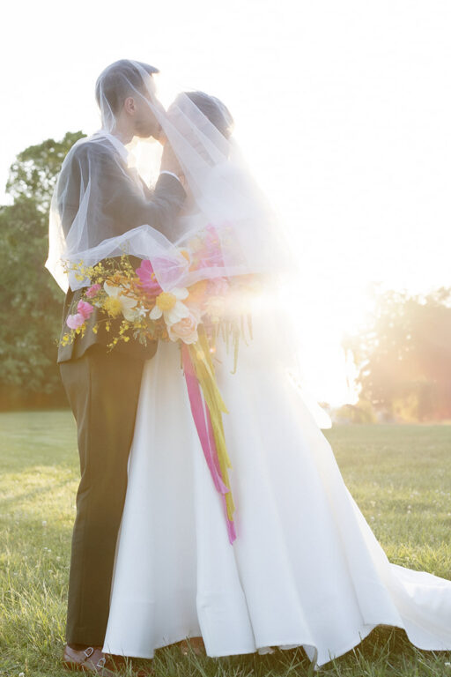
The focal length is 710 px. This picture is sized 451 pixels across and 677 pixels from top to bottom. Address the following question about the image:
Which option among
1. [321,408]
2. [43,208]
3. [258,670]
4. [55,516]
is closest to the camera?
[258,670]

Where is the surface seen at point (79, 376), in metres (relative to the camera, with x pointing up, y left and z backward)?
(-0.17, 0.64, -3.12)

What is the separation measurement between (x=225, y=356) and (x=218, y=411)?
0.27 m

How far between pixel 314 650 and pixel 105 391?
4.39 feet

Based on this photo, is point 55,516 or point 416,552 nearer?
point 416,552

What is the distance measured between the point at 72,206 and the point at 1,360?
75.4ft

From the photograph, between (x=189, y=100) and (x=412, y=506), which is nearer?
(x=189, y=100)

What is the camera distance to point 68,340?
314 centimetres

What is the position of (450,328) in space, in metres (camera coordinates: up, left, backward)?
(0.65, -13.80, -44.01)

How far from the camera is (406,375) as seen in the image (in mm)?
41185

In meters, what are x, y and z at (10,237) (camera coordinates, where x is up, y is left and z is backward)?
(3.68, 7.86, -25.46)

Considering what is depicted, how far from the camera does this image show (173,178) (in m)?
3.20

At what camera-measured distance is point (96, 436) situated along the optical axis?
306cm

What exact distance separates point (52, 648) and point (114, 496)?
0.81 m

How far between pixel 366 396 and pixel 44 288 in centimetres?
1925

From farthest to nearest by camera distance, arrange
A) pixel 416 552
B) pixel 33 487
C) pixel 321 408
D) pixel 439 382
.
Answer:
1. pixel 439 382
2. pixel 33 487
3. pixel 416 552
4. pixel 321 408

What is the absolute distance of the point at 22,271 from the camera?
82.3 ft

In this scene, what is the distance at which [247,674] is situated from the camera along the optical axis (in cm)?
291

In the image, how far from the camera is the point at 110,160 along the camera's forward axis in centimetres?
307

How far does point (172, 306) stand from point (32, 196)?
2440 cm

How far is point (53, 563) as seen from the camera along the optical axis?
4766 mm

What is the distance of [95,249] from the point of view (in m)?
3.04

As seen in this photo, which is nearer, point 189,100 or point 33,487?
point 189,100
